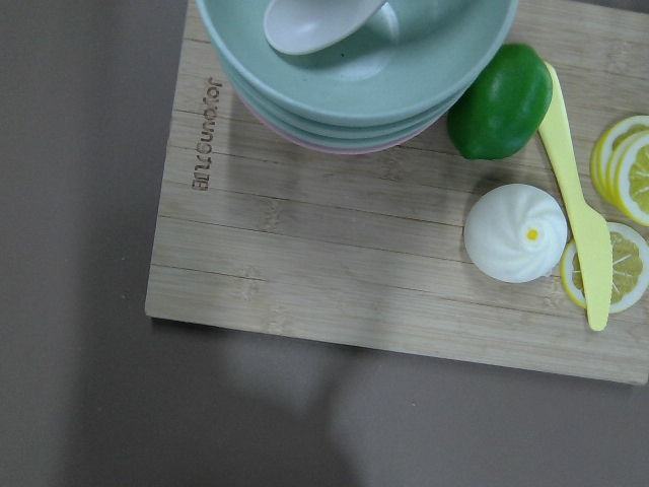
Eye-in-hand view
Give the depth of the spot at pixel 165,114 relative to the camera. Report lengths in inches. approx. 12.1 in
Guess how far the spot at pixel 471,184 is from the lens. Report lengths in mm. approx. 303 mm
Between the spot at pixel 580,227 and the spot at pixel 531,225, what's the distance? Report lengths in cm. approx. 5.4 cm
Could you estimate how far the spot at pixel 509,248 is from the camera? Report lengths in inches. approx. 10.7 in
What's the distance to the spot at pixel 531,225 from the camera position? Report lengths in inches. approx. 10.6 in
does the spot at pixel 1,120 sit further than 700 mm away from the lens no
